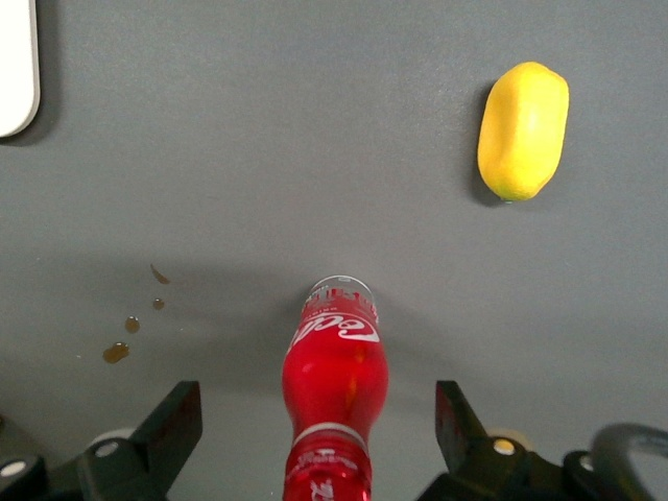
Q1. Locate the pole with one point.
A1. Not found.

Q2. Distance of the spot at pixel (149, 385) from the lens, in mm? Digits only.
A2. 313

